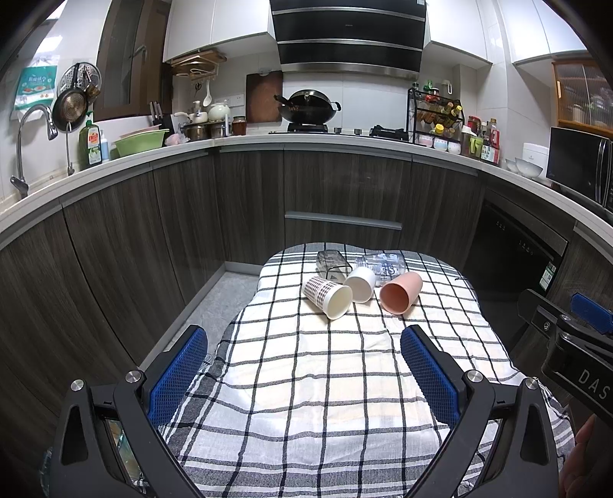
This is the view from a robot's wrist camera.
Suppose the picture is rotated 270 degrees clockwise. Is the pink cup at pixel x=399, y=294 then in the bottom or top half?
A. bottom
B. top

B. top

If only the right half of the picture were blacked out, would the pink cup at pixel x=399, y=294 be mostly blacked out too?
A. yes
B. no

A. yes

